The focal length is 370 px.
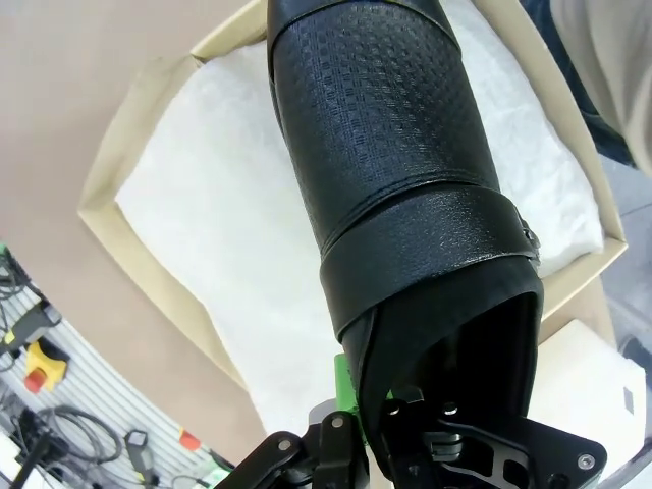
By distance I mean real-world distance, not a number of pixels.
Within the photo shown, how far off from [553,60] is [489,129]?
0.085 m

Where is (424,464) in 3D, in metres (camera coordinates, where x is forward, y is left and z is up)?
(0.082, -0.023, -0.050)

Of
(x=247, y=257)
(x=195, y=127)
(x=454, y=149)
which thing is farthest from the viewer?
(x=247, y=257)

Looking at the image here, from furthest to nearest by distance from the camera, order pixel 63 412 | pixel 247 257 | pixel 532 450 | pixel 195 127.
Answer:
pixel 63 412, pixel 247 257, pixel 195 127, pixel 532 450

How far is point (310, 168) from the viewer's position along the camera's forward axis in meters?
0.116

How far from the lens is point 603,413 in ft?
1.077

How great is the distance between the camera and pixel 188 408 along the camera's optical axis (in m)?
0.475

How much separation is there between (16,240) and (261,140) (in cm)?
39.5

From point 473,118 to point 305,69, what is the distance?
0.191 feet

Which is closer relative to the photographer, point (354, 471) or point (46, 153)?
point (354, 471)

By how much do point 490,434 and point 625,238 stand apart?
0.284 m

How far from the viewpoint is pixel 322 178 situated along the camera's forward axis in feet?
0.367

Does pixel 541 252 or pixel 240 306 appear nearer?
pixel 541 252

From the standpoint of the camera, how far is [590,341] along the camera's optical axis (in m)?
0.385

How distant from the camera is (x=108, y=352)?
43.6 cm

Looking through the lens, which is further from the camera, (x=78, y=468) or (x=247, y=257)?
(x=78, y=468)

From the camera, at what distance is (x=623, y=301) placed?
122.9 cm

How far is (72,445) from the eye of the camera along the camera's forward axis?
4.206 feet

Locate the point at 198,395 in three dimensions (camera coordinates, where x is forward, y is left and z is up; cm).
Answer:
(46.3, 18.6, -18.1)

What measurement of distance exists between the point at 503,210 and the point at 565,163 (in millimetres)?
221

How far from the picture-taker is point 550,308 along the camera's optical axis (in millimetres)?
279

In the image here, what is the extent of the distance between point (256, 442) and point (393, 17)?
55.4 cm

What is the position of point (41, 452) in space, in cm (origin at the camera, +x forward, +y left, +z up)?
(131.5, 154.1, -99.6)
